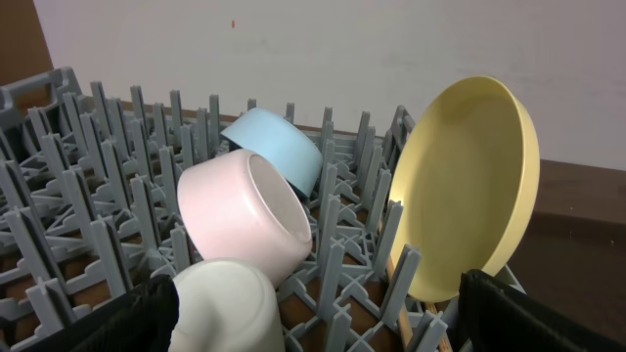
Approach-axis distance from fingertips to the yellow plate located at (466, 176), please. 171 mm.
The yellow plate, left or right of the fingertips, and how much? Right: 128 mm.
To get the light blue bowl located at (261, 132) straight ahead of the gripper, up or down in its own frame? Down.
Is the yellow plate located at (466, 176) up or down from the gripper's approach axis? Down.
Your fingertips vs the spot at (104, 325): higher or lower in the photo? Higher.
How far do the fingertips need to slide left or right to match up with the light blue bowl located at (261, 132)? Left: 52 mm.
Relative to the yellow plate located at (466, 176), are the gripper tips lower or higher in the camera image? Lower.
